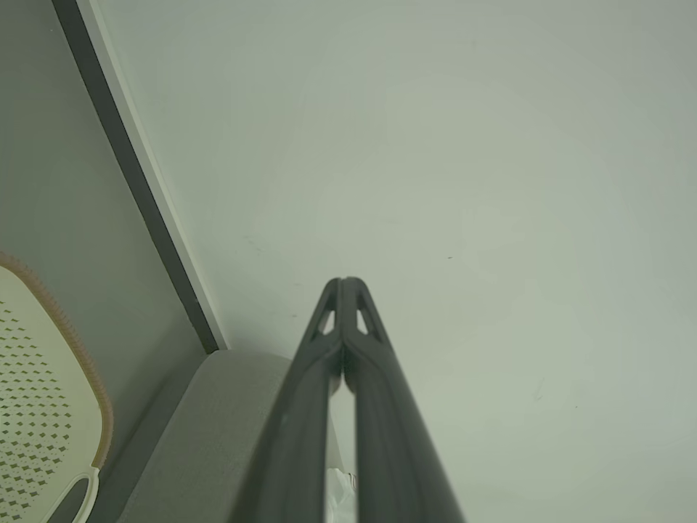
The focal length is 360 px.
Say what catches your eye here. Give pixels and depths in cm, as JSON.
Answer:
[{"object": "wall", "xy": [528, 182], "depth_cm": 59.1}]

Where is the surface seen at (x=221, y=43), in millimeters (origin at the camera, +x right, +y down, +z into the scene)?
(-185, -320, 515)

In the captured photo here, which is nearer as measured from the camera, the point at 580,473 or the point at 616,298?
the point at 616,298

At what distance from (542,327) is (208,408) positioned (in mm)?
695

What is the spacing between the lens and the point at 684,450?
92.4 cm

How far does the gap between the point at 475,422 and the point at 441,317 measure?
14.89 inches

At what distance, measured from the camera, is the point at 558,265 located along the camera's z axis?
0.667 metres

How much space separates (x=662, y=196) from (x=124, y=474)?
41.04 inches

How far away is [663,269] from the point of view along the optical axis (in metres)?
0.656

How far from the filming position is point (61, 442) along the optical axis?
0.397 metres

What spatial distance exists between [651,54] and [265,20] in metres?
0.543

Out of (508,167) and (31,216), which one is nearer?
(31,216)

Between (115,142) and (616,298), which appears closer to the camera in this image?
(115,142)

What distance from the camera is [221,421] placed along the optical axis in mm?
597

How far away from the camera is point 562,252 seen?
2.140ft

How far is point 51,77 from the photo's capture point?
0.498m

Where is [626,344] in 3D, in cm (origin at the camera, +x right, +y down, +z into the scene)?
(60.8, 18.1, 74.8)

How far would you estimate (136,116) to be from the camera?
1.879ft
